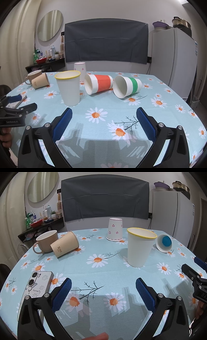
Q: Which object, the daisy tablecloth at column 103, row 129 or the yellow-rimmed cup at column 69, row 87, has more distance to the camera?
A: the yellow-rimmed cup
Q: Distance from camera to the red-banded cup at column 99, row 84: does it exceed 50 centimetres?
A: no
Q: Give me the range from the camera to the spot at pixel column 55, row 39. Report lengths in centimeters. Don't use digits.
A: eighty-nine centimetres
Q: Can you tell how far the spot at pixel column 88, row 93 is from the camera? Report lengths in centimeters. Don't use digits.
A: twenty-eight centimetres
